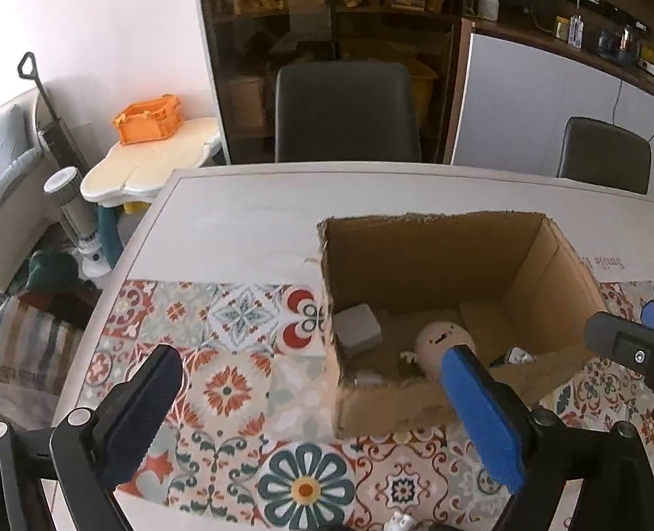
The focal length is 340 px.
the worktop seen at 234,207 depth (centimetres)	54.1
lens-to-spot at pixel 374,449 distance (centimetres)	29.1
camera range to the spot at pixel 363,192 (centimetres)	55.8
